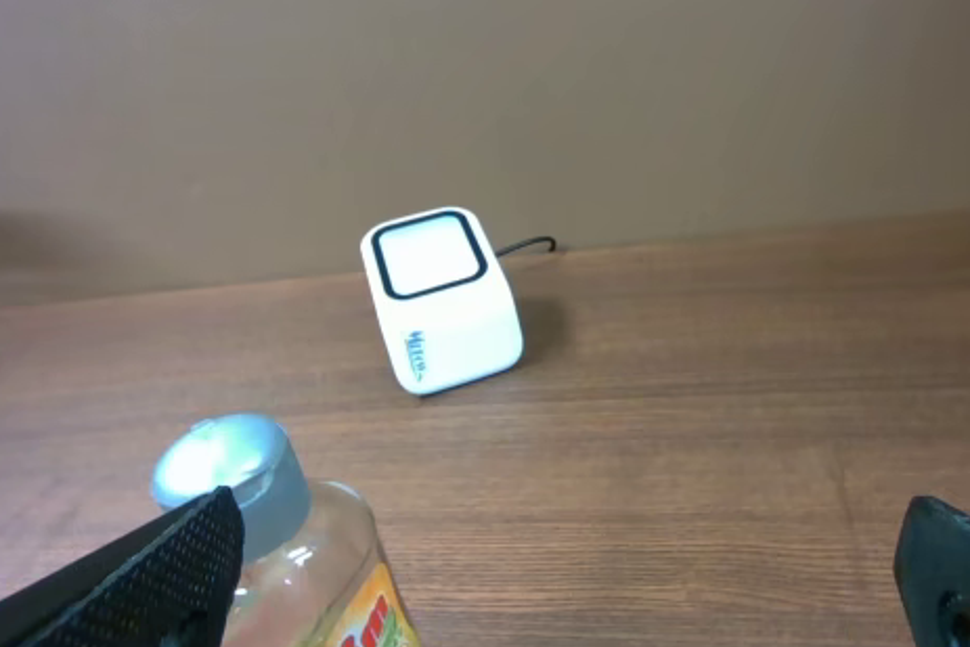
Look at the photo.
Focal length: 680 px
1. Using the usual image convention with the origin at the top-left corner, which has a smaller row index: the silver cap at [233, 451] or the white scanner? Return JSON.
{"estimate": "the white scanner"}
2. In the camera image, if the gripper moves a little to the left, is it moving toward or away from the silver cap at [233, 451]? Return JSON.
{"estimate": "toward"}
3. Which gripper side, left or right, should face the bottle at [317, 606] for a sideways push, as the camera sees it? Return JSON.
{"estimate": "left"}
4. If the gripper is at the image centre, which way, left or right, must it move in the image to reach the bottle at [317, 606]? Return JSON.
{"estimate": "left"}
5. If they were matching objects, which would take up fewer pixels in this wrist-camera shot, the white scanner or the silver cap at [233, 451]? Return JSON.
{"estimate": "the white scanner"}
